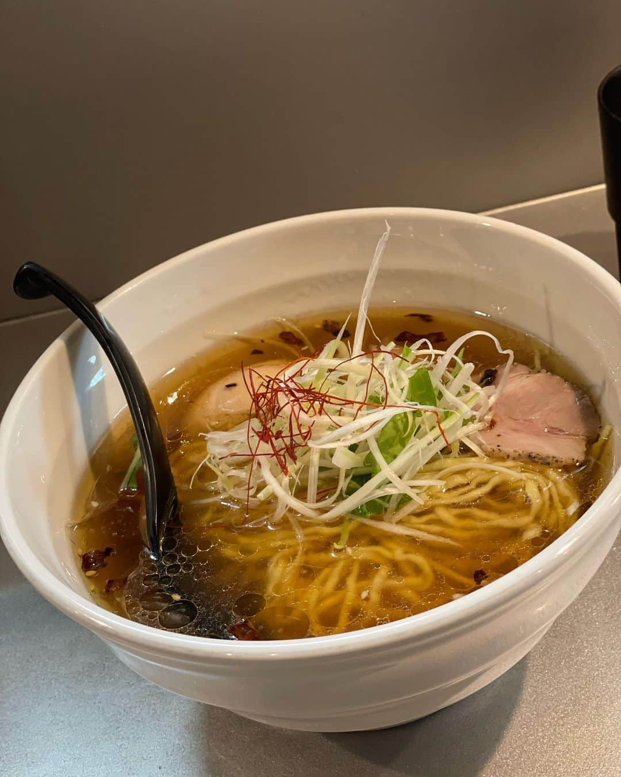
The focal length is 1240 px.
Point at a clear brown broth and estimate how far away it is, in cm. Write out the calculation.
Location: (237, 545)
Endpoints: (73, 537), (605, 460)
Size in the image = √((605 − 73)² + (537 − 460)²) = 538 px
True size ≈ 16.7 cm
Depth = focal length × true size ÷ size in the image = 1240 × 16.7 ÷ 538 = 38.5 cm
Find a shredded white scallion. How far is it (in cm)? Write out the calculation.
Location: (358, 429)
Endpoints: (215, 483), (509, 368)
Size in the image = √((509 − 215)² + (483 − 368)²) = 316 px
True size ≈ 10.0 cm
Depth = focal length × true size ÷ size in the image = 1240 × 10.0 ÷ 316 = 39.2 cm
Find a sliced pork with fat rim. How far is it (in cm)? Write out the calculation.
Location: (540, 419)
Endpoints: (494, 410), (598, 431)
Size in the image = √((598 − 494)² + (431 − 410)²) = 106 px
True size ≈ 3.4 cm
Depth = focal length × true size ÷ size in the image = 1240 × 3.4 ÷ 106 = 39.8 cm
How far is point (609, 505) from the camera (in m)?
0.308
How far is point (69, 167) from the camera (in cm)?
49.5
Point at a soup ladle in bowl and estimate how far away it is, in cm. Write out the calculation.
Location: (162, 510)
Endpoints: (32, 262), (199, 635)
Size in the image = √((199 − 32)² + (635 − 262)²) = 409 px
True size ≈ 12.8 cm
Depth = focal length × true size ÷ size in the image = 1240 × 12.8 ÷ 409 = 38.8 cm
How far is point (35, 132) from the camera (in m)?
0.481
